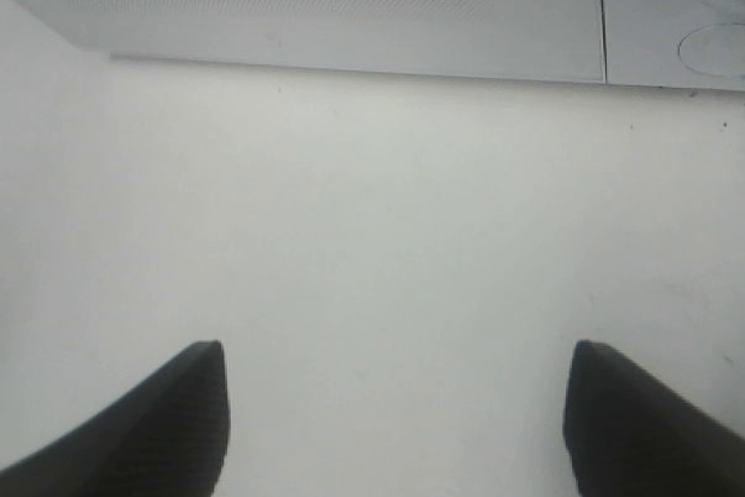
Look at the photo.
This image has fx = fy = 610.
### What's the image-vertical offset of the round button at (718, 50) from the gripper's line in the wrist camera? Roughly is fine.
up: 0.05 metres

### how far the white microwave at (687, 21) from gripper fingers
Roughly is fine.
0.19 metres

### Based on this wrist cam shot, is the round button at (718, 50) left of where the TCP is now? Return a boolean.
false

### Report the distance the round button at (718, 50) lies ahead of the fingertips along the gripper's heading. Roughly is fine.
0.15 metres

